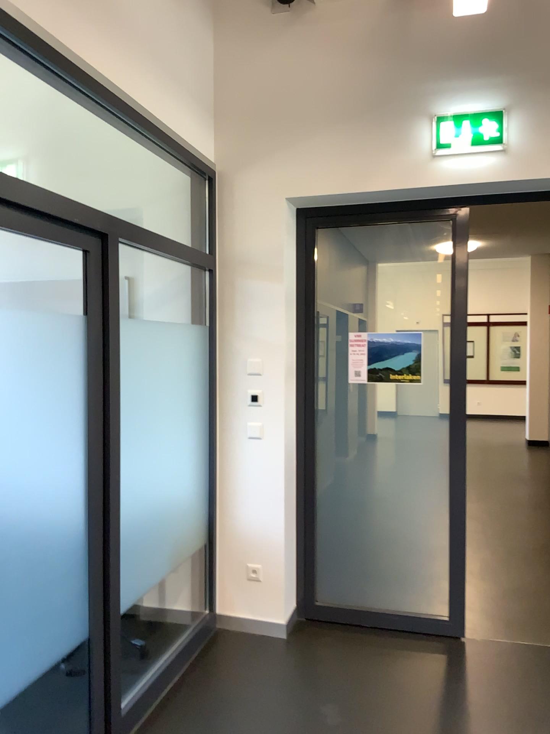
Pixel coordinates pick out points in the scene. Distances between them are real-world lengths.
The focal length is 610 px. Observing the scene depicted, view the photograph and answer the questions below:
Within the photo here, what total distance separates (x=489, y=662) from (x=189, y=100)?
3252 mm

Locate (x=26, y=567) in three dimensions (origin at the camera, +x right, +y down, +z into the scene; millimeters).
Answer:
(-798, 670, 1967)

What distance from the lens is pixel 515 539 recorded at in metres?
4.87

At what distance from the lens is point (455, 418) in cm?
339

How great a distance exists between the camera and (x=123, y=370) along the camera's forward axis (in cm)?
256

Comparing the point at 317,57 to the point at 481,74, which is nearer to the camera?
the point at 481,74

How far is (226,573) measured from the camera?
353cm

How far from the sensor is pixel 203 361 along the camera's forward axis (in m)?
3.51

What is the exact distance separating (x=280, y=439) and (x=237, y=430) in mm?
249

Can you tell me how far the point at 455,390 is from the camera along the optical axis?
3377 millimetres

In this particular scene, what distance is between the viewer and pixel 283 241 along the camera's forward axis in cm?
340

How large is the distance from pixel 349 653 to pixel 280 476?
98 centimetres

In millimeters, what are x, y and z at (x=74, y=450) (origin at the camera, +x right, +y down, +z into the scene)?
(-729, 333, 2238)

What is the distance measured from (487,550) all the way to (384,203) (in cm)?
285

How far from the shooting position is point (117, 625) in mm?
2498

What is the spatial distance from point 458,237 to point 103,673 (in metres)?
2.72

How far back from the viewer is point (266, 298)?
11.3 feet

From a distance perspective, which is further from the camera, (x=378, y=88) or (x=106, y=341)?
(x=378, y=88)

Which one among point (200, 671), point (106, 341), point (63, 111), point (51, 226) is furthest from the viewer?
point (63, 111)

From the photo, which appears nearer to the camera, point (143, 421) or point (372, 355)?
point (143, 421)

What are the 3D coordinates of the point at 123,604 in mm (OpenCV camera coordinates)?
(-645, 1052, 2619)

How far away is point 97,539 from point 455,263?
2325 millimetres

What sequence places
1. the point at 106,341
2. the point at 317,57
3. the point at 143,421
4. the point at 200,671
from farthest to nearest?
the point at 317,57
the point at 200,671
the point at 143,421
the point at 106,341
